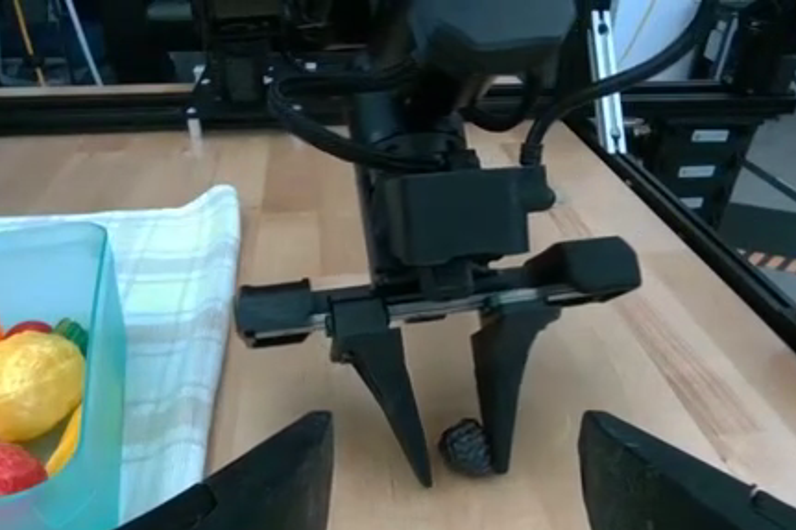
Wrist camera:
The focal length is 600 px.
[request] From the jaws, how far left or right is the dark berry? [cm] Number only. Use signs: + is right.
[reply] +1.8
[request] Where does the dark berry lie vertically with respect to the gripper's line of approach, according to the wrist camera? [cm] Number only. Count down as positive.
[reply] +8.6
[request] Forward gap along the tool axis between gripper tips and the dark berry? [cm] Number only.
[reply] 14.8
